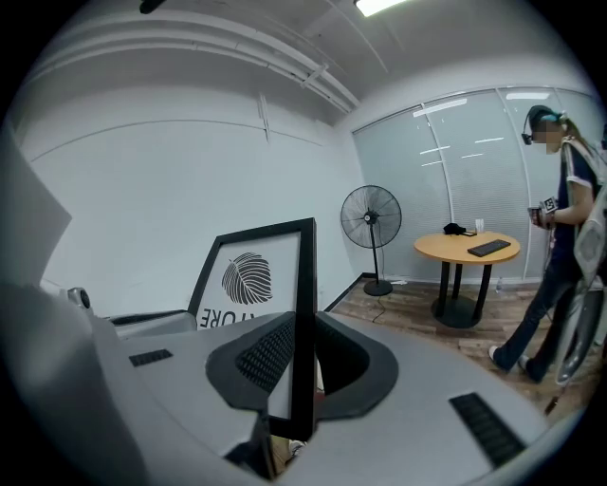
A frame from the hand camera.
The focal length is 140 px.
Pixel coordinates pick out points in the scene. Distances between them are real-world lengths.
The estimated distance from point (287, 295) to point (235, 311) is 58 mm.
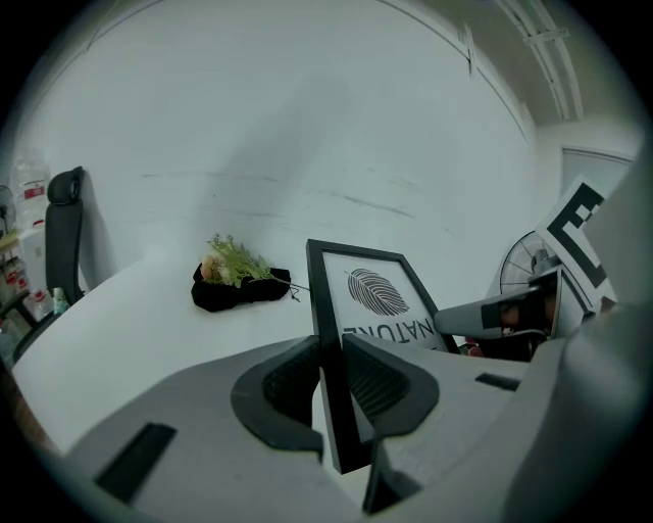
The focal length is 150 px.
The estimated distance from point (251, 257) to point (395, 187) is 558 mm.
